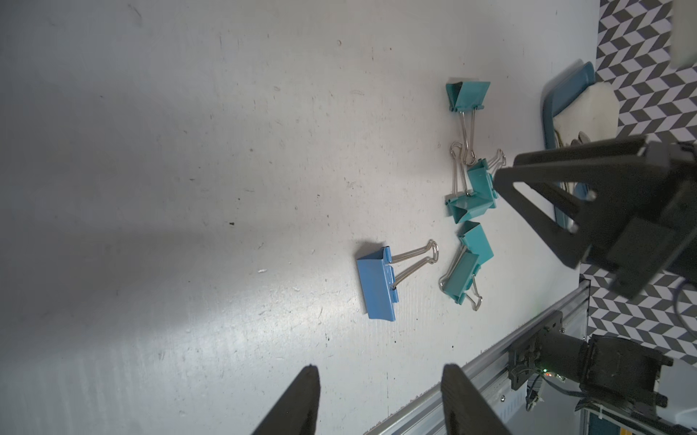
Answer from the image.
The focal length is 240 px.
Prompt: In this image, is the surface at 286,212 over 0.12m away from the camera? Answer in JSON.
Response: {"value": true}

Prompt: Depth estimate for the surface at 387,413, please. Measure in meters. No need to be exact. Answer in JSON.
Response: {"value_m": 0.24}

Prompt: Does the surface at 213,127 appear closer to the camera than the surface at 440,20 in this picture? Answer in JSON.
Response: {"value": true}

Prompt: From where this photo was taken, how far away is the surface at 149,380? Measure in meters. No need to be exact. Answer in JSON.
Response: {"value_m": 0.13}

Prompt: How far from the camera would you say the surface at 423,160 is? Measure in meters. No need to be exact. Answer in JSON.
Response: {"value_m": 0.24}

Prompt: What depth would a depth sensor at the camera report for the surface at 135,248? Measure in meters. No need to be exact. Answer in JSON.
Response: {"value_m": 0.12}

Prompt: Quick check: how far is the surface at 286,212 from the surface at 149,380? Measure in meters. No need to be exact. Answer in JSON.
Response: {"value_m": 0.11}

Prompt: Judging from the image, how far is the surface at 440,20 from the surface at 423,160? Measure in meters. No need to be exact. Answer in JSON.
Response: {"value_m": 0.13}

